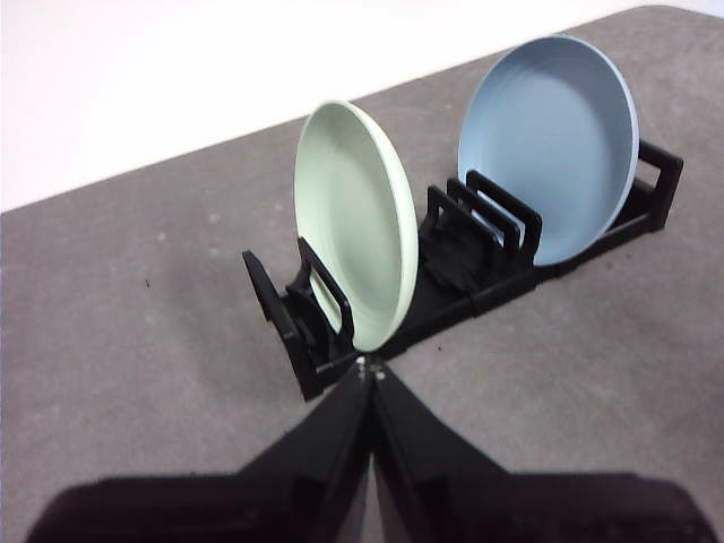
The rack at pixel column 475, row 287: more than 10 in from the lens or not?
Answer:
yes
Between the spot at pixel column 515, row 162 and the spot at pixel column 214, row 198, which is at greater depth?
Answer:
the spot at pixel column 214, row 198
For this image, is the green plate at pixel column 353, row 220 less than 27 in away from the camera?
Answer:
yes
